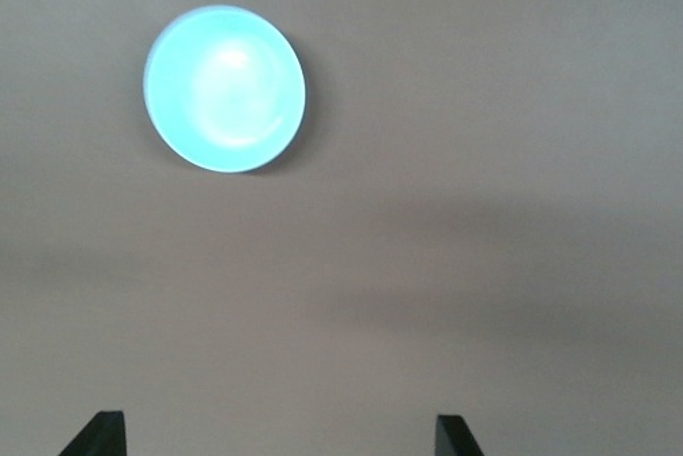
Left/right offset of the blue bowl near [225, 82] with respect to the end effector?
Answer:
6 cm left
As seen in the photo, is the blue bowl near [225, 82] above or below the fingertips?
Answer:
above
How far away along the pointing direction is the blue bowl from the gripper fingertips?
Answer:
28 cm
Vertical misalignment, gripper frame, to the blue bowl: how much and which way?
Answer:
15 cm up
